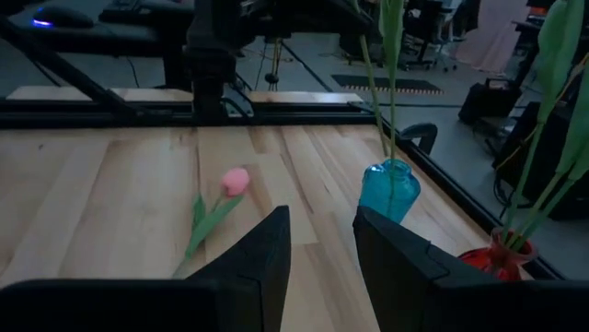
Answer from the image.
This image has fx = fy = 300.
If things can only be pushed rightward in the camera's view, which of the green leaf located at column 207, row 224 or the vase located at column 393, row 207 should be pushed to widen the gap between them?
Answer:
The vase.
Should a stitched panorama frame go on the right or left edge to reveal more space on the side of the gripper opposite the vase?
Answer:
Left.
If the gripper's lateral error is its position minus the green leaf's, with leftward positive in the camera view, is that error positive or negative?
Answer:
Negative.
